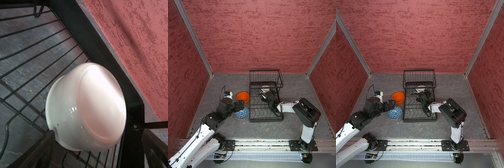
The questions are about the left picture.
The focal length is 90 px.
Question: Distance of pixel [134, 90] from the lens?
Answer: 7.9 inches, roughly.

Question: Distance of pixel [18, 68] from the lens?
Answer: 5.6 inches, roughly.

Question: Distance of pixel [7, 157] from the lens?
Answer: 4.4 inches, roughly.

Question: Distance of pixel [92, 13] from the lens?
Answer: 13.8 inches, roughly.

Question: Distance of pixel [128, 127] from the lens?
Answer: 7.8 inches, roughly.

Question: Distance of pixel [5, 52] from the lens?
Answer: 5.5 inches, roughly.

